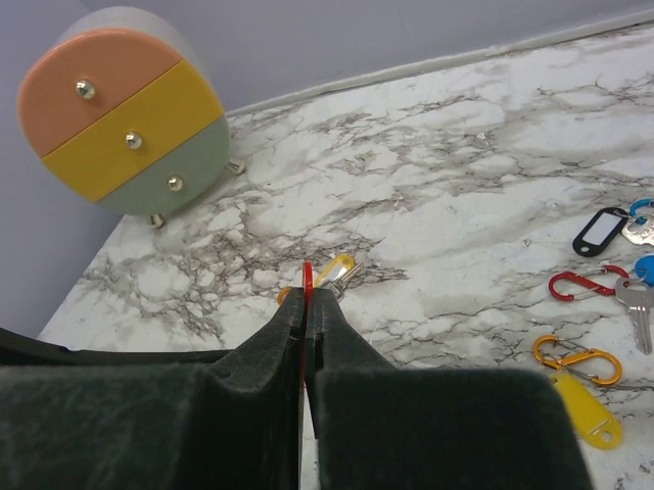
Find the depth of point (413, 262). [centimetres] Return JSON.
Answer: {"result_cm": 37.3}
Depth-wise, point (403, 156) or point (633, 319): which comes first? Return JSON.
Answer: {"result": "point (633, 319)"}
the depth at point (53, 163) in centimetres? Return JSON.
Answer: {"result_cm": 50.1}
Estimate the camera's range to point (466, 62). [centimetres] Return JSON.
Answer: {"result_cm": 52.9}
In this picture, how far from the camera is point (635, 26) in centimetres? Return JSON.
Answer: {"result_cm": 42.8}
